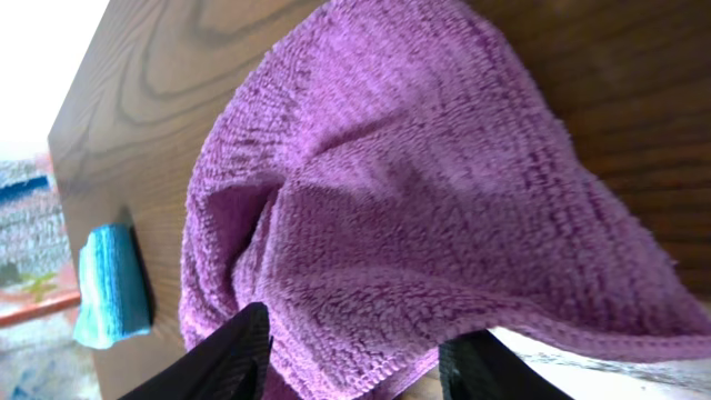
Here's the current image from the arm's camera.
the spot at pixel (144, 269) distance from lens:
40 cm
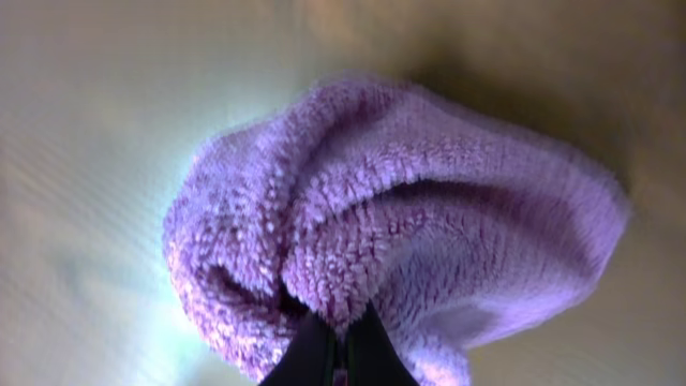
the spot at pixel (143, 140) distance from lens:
21 cm
